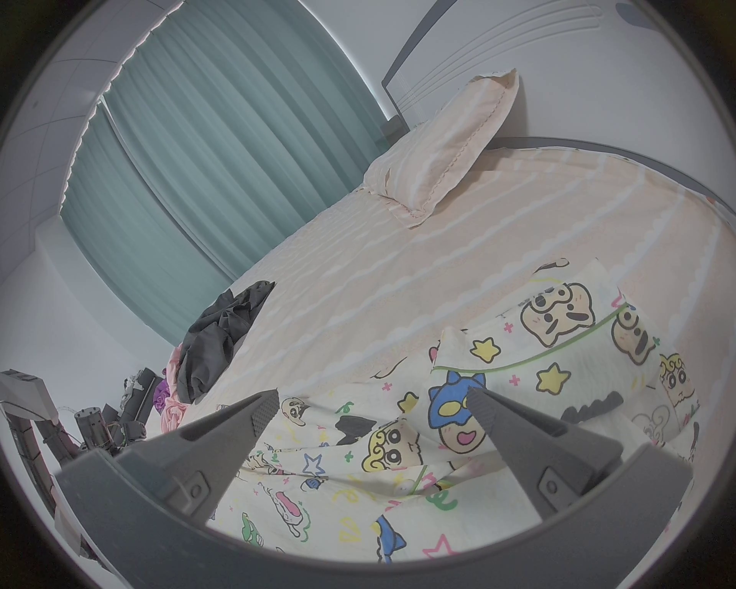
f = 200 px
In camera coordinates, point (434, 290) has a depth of 22.3 centimeters.
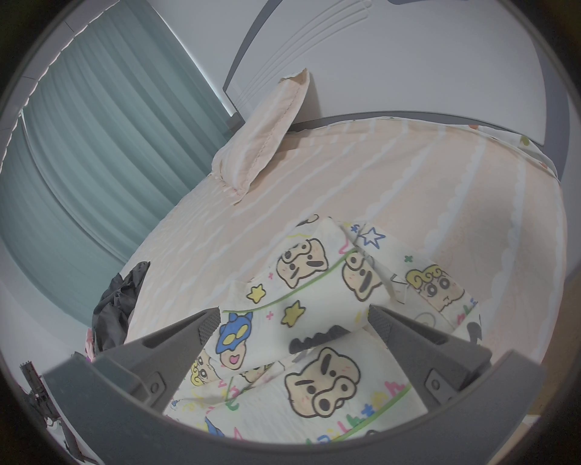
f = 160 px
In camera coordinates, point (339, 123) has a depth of 37.3 centimeters.
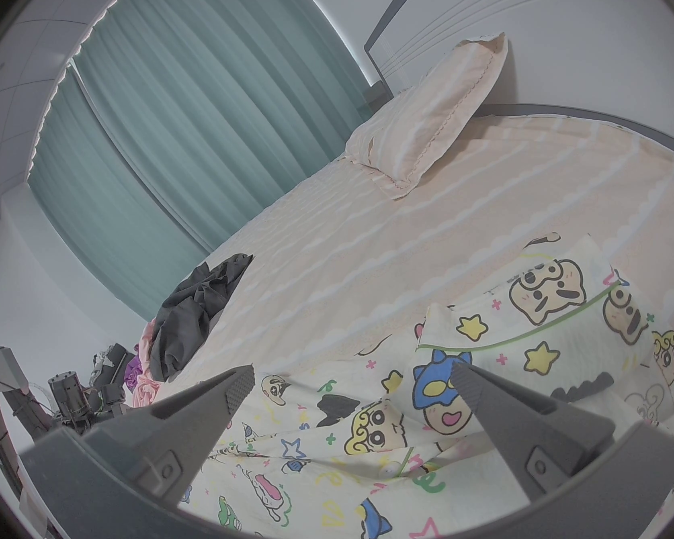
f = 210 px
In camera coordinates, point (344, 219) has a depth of 41.1 centimeters.
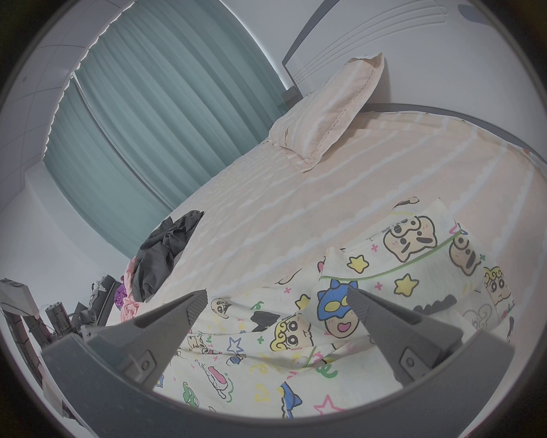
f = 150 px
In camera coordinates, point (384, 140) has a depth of 27.6 centimeters.
